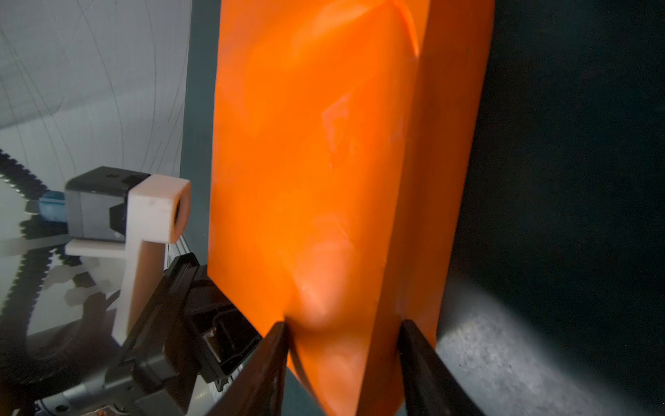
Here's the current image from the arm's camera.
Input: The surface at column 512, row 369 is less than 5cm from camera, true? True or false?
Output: False.
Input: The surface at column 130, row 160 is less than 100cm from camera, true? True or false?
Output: True.
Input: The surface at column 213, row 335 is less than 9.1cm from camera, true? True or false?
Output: False.
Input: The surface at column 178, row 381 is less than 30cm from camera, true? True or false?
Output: True.
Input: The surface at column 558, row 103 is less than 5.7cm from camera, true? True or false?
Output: False.
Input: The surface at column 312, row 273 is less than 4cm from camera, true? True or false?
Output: False.
